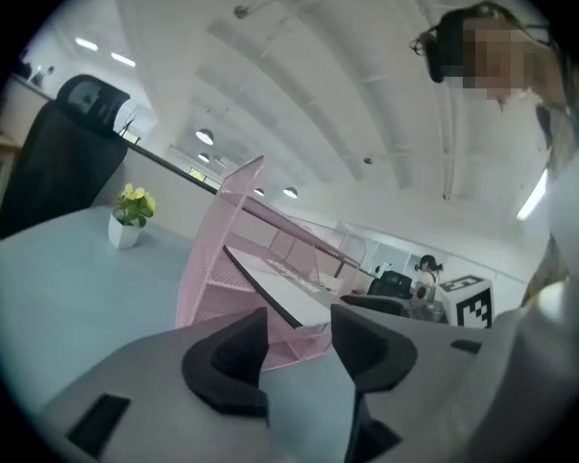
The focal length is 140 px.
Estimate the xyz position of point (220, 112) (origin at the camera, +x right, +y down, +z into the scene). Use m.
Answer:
(-1.993, -3.341, 3.236)

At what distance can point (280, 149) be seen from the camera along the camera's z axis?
4195mm

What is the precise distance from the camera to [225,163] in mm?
5324

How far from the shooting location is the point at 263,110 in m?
3.013

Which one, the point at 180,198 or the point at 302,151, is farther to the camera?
the point at 302,151

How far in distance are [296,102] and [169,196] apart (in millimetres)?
3241

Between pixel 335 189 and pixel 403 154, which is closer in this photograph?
pixel 403 154

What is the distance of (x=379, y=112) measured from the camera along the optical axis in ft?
5.753

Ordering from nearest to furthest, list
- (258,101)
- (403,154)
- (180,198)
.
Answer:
(180,198)
(403,154)
(258,101)

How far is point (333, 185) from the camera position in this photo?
4525 millimetres

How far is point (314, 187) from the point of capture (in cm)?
500.7

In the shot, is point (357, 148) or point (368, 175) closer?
point (357, 148)

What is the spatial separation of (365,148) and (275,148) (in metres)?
2.708

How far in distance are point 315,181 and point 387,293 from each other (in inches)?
175.14

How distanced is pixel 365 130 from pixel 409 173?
54.44 inches

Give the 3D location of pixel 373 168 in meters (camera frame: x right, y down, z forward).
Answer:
(2.104, -1.611, 3.183)

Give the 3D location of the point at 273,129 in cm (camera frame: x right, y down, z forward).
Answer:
(-47.8, -282.3, 352.0)

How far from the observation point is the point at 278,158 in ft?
15.024

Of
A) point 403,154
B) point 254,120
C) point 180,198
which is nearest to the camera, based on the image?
point 180,198

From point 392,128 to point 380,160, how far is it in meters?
0.965

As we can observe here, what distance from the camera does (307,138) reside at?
3.424 metres

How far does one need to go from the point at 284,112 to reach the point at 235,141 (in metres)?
2.211

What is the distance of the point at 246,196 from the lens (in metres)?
0.124
